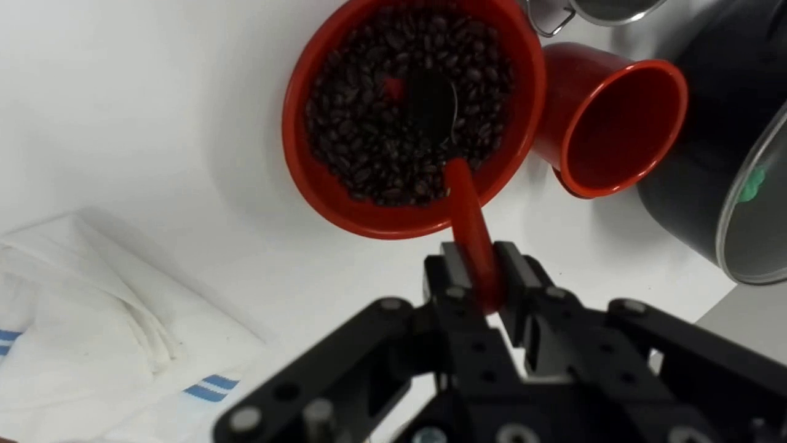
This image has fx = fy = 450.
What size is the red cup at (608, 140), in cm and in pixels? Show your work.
Actual size ≈ 8.8 cm
Edges: (603, 195), (618, 56)
Size in the image = sqrt((618 - 603)^2 + (195 - 56)^2) = 140 px
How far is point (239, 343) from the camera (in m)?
0.370
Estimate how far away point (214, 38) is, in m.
0.254
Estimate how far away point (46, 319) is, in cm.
29.0
